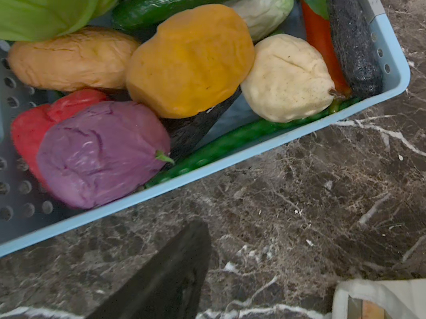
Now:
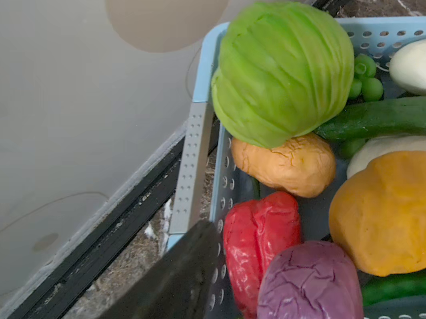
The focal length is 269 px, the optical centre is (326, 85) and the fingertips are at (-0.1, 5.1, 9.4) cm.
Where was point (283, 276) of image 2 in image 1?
[57, 127]
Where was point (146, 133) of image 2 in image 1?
out of view
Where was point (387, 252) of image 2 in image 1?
[174, 87]
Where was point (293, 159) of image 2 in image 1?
[81, 50]
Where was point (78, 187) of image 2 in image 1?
out of view
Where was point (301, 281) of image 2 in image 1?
[75, 123]
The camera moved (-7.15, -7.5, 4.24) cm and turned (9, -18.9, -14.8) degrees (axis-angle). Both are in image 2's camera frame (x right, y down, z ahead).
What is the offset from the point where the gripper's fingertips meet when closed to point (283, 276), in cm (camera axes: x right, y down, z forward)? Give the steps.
Same point in image 1: (57, 127)
Lens distortion: small
Corrected for the turn = (57, 127) rotated by (-9, 18.9, 14.8) degrees = (185, 110)
Parallax in y = 110 - 276 = -166 px
Pixels from centre = 110 - 85 = 25 px
Depth = (focal length · move down - pixels from centre · move ahead) / parallax = (269 · (-7.5) - 25 · 4.24) / (-166) = (-2017.5 - 106) / (-166) = -2123.5 / (-166) = 12.8 cm
Right of the camera ≈ -2.1 cm
Down from the camera ≈ 8.6 cm
From the fingertips = (right, down, depth) - fingertips = (-2.1, 8.6, 12.8) - (-0.1, 5.1, 9.4) = (-2.0, 3.5, 3.4) cm
Between the fingers? no
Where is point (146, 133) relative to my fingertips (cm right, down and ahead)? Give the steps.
Same point in image 1: out of view, so can't triangulate
Depth ≈ 27.3 cm
Right of the camera ≈ -18.4 cm
Down from the camera ≈ 4.6 cm
From the fingertips = (right, down, depth) - fingertips = (-18.4, 4.6, 27.3) - (-0.1, 5.1, 9.4) = (-18.3, -0.5, 17.9) cm
Between the fingers? no
